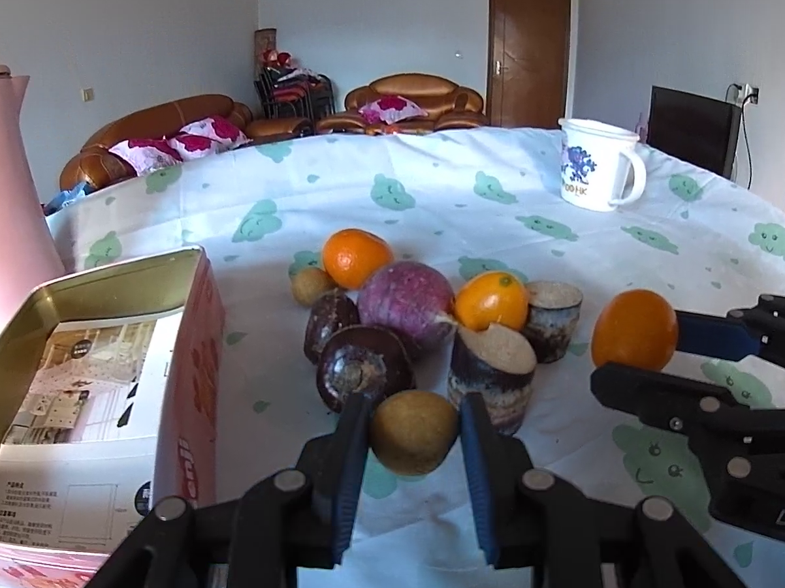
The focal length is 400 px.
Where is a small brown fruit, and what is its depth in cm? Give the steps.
Location: (415, 433)
Edge pixels: (415, 389), (415, 476)
Size in the image = 476 - 389 = 87 px
Physical size: about 2.5 cm
Distance = focal length * physical size / size in the image = 400 * 2.5 / 87 = 11.5 cm
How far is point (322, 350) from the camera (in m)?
0.174
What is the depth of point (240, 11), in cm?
314.3
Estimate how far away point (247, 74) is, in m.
3.544
